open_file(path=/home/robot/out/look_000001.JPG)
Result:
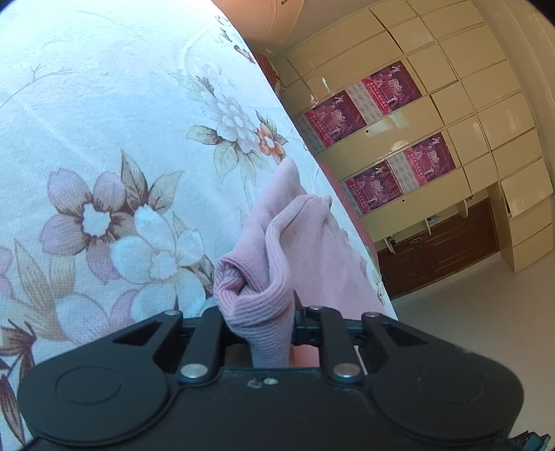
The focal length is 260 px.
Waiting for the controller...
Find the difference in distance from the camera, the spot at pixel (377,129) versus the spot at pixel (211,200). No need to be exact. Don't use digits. one hundred ninety centimetres
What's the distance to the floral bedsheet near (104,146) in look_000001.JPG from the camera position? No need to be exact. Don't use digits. ten centimetres
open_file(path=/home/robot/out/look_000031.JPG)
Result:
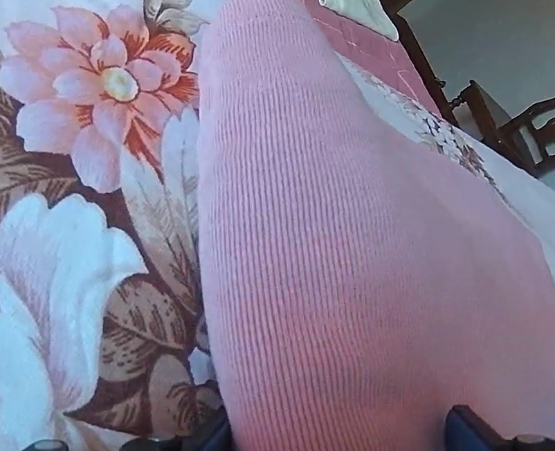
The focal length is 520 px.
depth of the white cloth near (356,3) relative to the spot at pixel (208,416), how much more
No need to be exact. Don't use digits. one hundred five centimetres
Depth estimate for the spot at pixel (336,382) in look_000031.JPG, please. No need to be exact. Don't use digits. twelve centimetres
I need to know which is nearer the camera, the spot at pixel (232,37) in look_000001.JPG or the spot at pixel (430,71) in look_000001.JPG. the spot at pixel (232,37) in look_000001.JPG
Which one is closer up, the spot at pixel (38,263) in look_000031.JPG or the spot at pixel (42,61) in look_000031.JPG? the spot at pixel (38,263) in look_000031.JPG
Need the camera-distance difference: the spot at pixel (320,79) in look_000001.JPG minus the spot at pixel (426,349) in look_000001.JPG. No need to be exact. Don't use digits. one hundred ninety-two centimetres
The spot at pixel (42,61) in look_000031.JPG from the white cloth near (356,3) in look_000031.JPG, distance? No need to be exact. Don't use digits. one hundred seventeen centimetres
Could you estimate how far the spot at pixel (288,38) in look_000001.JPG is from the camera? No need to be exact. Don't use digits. one hundred sixty-six centimetres
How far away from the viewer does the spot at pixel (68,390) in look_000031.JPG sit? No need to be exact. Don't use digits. twelve centimetres
